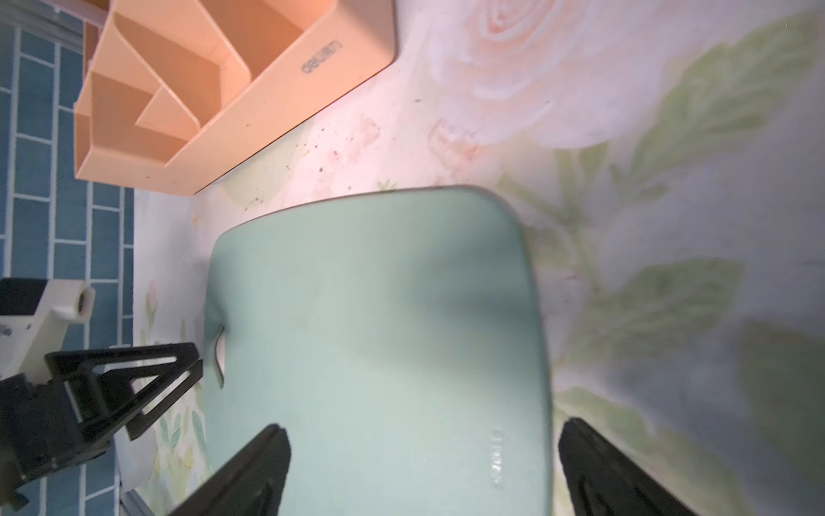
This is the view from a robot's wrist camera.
1. Work out how far the gripper fingertips are from the board at pixel (379, 290). (in millimeters)
92 mm.
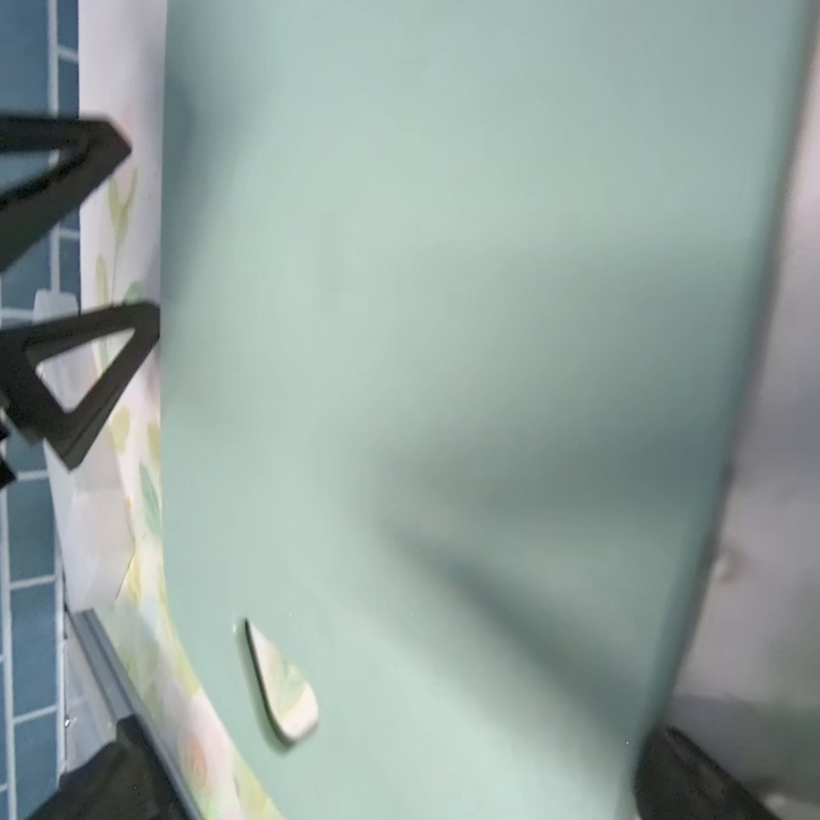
2. Work out how far the gripper fingertips are from the board at pixel (477, 351). (in millimeters)
71 mm.
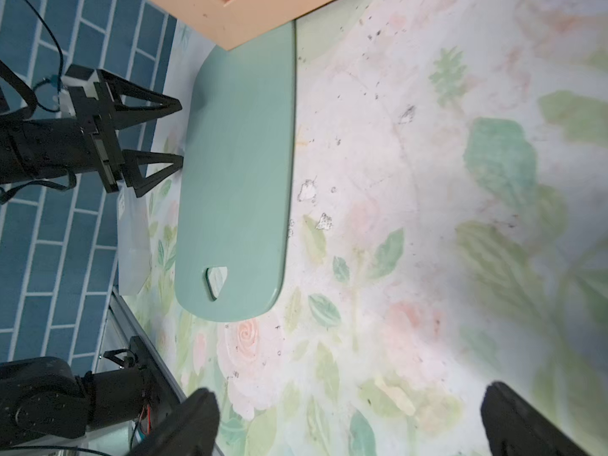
3. Work out how far the gripper fingertips are from the board at pixel (239, 167). (in millimeters)
268 mm.
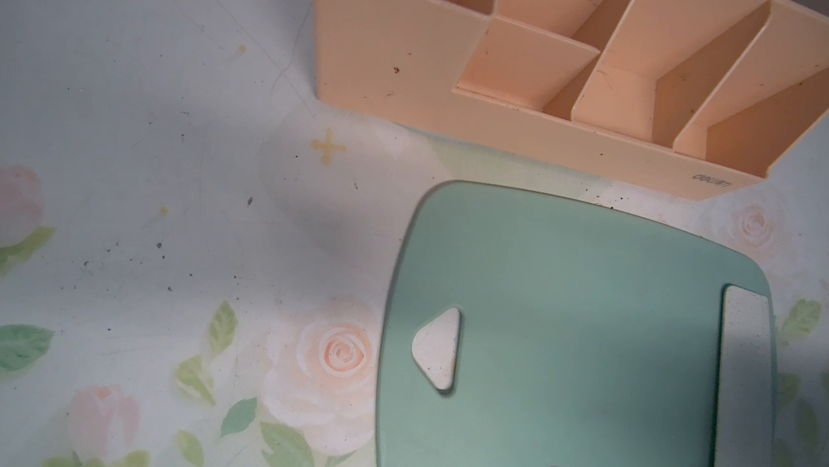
4. Work out how far the gripper fingertips are from the blade at pixel (742, 385). (in millimeters)
356 mm.
